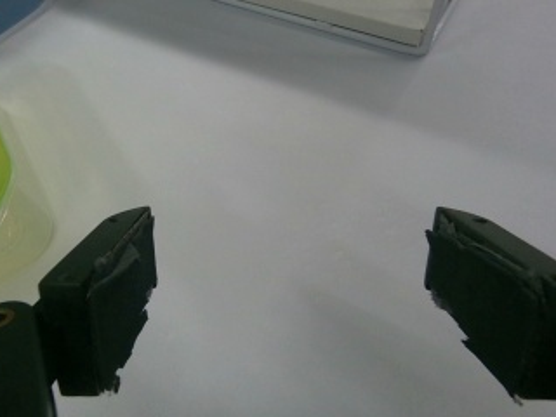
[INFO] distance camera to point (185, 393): 14 cm.
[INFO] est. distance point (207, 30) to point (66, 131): 11 cm.
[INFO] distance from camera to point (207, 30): 24 cm.
